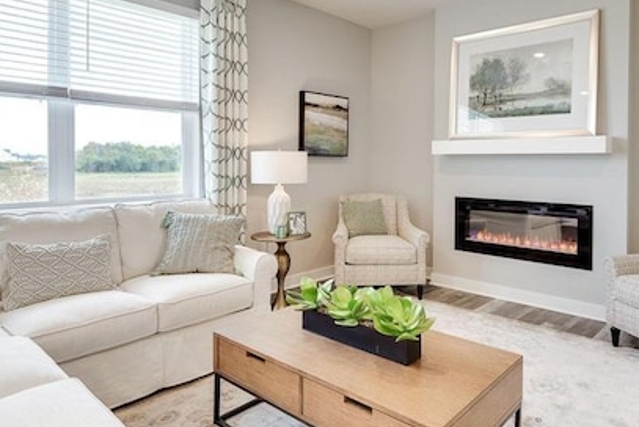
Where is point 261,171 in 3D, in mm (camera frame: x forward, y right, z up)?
(3584, -422, 326)

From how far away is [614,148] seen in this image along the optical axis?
3190 millimetres

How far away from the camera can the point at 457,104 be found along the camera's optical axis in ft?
13.4

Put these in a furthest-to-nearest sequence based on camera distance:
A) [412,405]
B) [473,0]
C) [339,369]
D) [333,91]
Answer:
[333,91]
[473,0]
[339,369]
[412,405]

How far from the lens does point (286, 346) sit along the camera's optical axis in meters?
1.97

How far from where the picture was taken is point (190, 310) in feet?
8.62

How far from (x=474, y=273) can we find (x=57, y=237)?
3.19 meters

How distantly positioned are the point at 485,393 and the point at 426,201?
3240 millimetres

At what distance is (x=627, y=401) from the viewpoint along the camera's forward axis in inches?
86.4

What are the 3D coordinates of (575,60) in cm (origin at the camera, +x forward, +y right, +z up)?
(332, 200, 119)

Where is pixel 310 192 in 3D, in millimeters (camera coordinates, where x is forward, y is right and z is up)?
(4554, -71, 217)

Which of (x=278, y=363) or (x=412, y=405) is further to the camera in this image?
(x=278, y=363)

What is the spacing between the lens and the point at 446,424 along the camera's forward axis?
1.36 meters

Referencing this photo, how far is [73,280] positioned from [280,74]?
243 cm

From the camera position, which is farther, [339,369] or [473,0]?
[473,0]

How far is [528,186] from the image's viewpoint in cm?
373

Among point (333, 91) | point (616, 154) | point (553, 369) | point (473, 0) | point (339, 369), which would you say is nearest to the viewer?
point (339, 369)

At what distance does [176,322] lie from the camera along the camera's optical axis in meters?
2.58

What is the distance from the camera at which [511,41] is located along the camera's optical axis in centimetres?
368

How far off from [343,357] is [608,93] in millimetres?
2860

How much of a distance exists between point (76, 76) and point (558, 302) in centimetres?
385

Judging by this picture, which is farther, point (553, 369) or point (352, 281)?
point (352, 281)

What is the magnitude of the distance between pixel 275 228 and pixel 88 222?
1.23 meters
